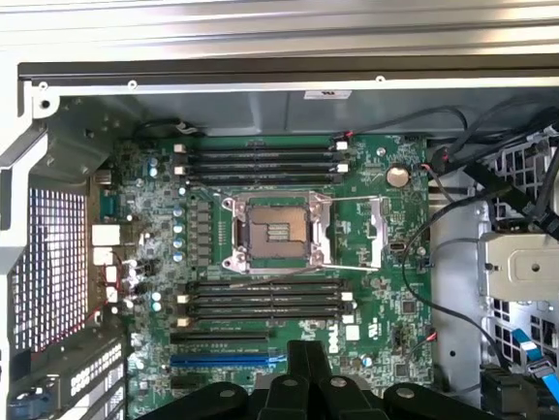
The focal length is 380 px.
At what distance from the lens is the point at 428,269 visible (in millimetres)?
356

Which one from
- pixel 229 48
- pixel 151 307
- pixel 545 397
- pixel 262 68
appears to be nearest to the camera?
pixel 262 68

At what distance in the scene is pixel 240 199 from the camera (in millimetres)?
358

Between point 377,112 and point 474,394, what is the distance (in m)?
0.28

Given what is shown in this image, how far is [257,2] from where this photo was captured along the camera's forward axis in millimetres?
381

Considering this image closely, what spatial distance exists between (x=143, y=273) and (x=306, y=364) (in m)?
0.27

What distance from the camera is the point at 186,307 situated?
34.1cm

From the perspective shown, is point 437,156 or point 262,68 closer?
point 262,68

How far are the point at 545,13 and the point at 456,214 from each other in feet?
0.73

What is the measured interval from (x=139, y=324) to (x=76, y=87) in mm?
228

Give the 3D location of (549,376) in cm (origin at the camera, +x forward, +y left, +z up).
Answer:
(27.8, -19.8, -12.2)

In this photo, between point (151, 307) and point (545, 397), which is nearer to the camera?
point (545, 397)

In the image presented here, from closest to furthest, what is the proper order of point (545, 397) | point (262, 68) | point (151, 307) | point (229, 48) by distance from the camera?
point (262, 68) → point (545, 397) → point (151, 307) → point (229, 48)

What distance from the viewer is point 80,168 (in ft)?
0.94

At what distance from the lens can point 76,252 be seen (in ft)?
1.00

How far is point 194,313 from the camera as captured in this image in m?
0.35

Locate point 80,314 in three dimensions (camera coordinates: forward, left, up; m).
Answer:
(0.311, 0.164, -0.087)

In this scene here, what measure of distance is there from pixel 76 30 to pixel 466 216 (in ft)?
1.42

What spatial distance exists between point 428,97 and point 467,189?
0.16m

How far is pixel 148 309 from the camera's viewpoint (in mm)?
355

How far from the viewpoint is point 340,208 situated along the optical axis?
1.179 feet

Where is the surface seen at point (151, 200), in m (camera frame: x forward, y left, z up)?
(0.359, 0.121, 0.009)

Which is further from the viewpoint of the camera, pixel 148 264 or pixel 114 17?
pixel 114 17
